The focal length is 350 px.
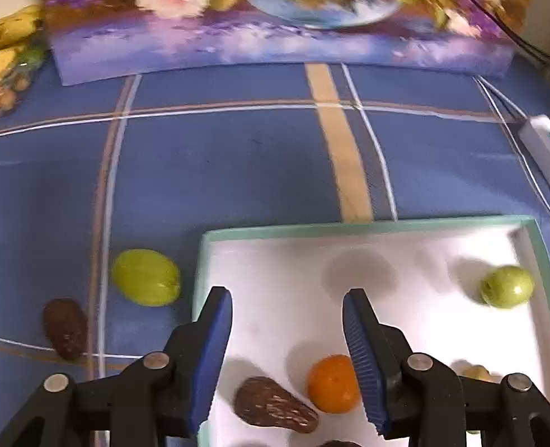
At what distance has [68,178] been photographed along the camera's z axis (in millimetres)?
271

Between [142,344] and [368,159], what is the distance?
23.7 centimetres

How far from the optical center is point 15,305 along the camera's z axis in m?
0.219

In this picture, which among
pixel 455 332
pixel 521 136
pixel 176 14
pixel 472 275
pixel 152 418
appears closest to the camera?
pixel 152 418

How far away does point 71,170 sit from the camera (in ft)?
0.902

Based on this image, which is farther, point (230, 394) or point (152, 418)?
point (230, 394)

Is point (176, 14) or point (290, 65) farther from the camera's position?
point (290, 65)

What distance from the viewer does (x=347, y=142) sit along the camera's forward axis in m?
0.299

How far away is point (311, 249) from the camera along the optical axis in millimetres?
255

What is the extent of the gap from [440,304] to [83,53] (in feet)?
1.400

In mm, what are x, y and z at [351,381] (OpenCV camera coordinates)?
(46, 96, 190)

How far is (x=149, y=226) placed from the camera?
256 mm

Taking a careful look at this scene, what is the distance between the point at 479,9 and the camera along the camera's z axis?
0.977 ft

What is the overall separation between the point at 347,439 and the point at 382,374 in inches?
6.67

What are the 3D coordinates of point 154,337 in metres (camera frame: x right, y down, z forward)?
(-0.085, 0.081, 0.223)

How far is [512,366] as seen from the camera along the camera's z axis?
21.8 centimetres

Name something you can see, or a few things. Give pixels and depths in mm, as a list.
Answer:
- green apple (506, 286): 216 mm
- brown fruit (66, 328): 197 mm
- green fruit (145, 277): 211 mm

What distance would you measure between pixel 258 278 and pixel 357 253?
0.254 ft
